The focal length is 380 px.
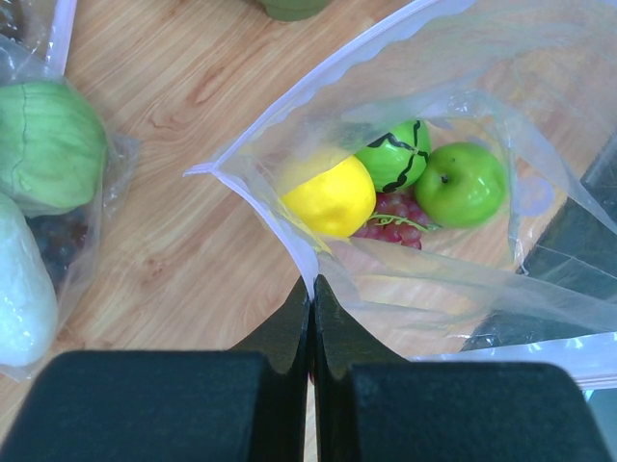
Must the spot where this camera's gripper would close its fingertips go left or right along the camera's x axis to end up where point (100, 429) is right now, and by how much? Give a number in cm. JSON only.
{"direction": "left", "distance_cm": 1.6}

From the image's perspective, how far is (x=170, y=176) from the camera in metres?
0.348

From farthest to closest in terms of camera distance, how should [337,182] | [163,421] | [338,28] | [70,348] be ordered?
[338,28] → [70,348] → [337,182] → [163,421]

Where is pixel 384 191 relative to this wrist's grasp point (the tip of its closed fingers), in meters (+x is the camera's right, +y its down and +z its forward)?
(0.062, -0.058, 0.181)

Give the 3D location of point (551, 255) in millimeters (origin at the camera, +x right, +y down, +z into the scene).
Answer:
(255, 24, 401)

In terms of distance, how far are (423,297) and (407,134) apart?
0.538ft

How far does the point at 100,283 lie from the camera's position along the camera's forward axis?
326 millimetres

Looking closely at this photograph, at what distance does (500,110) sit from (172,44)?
1.147 feet

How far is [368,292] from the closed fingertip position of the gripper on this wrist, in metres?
0.225

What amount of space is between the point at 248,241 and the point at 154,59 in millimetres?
199

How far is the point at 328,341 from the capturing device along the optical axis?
85 millimetres

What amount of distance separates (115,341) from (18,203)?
0.135m

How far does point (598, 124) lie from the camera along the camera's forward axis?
1.431 ft

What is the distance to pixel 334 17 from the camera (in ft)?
1.309

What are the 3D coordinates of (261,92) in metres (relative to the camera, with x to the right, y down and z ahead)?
(-0.053, -0.141, 0.374)

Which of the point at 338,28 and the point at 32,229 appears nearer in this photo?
the point at 32,229

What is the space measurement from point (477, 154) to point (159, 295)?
12.07 inches

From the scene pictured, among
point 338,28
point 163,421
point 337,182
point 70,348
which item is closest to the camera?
point 163,421

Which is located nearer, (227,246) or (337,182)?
(337,182)

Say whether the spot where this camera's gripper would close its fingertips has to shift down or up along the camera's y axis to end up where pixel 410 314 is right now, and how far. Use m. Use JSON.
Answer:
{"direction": "down", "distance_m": 0.059}

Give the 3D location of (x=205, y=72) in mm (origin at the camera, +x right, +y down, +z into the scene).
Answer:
(-107, -158, 367)

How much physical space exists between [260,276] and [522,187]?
0.969 feet

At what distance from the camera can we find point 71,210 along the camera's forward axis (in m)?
0.281

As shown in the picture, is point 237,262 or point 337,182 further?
point 237,262

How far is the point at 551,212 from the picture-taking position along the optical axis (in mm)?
411

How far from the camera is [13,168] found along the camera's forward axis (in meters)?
0.243

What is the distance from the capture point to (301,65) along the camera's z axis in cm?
38.6
